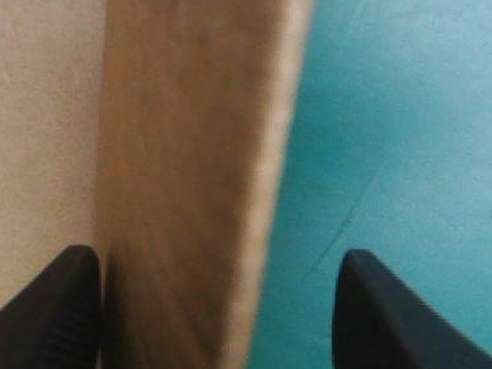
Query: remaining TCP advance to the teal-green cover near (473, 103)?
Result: 0.04 m
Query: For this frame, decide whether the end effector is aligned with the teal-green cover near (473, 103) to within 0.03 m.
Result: no
